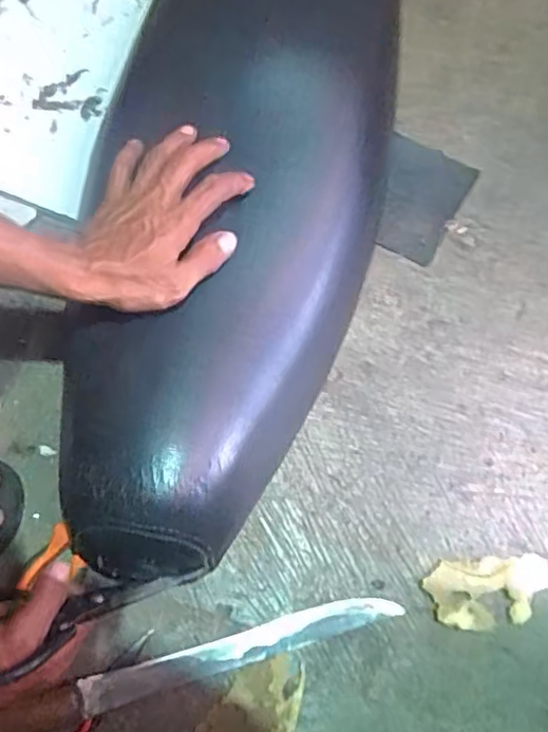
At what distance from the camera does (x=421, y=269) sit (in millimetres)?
672

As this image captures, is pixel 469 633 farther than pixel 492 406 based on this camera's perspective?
No

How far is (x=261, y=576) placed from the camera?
1.871 feet

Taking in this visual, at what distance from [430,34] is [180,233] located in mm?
442

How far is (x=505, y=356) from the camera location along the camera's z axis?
2.145ft

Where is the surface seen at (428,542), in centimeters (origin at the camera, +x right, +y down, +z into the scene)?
(14.0, 16.4, 59.5)

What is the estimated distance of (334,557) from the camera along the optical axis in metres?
0.58

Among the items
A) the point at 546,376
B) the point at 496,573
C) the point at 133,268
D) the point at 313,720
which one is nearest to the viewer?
the point at 133,268

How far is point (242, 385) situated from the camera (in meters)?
0.50

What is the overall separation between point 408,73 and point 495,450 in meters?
0.41

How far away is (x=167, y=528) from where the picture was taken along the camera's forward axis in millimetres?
452

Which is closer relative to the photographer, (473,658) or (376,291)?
(473,658)

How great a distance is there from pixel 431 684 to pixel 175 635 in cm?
22.7

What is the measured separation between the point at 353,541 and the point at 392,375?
16.5cm

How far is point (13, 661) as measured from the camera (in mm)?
389

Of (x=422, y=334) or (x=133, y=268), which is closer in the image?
(x=133, y=268)

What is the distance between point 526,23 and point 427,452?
1.628 feet

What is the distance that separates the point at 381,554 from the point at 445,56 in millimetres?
534

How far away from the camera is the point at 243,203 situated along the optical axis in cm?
52.4

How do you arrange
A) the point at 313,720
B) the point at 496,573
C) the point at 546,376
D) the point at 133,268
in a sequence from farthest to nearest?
1. the point at 546,376
2. the point at 496,573
3. the point at 313,720
4. the point at 133,268

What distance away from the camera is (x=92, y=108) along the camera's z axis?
0.67 meters

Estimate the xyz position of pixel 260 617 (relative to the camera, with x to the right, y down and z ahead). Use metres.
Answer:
(-0.013, 0.226, 0.558)

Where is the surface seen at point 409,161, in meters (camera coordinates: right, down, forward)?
(0.137, -0.210, 0.698)
